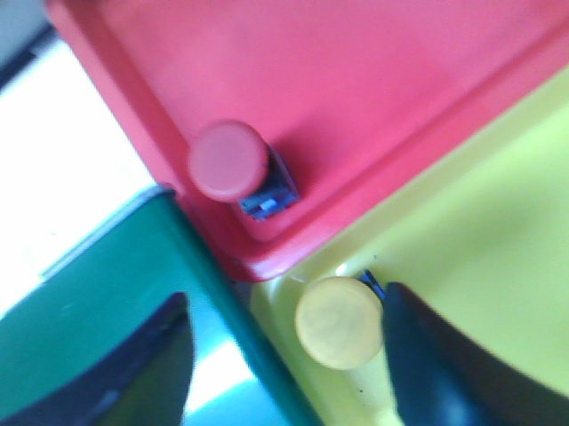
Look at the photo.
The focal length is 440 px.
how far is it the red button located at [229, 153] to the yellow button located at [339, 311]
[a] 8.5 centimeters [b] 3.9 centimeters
[a] 8.5 centimeters

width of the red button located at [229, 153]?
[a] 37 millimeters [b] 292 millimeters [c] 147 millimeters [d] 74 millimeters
[a] 37 millimeters

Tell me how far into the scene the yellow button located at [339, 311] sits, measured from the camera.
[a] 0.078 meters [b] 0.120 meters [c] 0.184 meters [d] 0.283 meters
[c] 0.184 meters

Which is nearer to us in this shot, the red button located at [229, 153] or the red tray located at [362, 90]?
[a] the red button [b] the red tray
[a] the red button

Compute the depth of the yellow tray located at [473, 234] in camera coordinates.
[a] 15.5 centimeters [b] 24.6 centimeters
[b] 24.6 centimeters

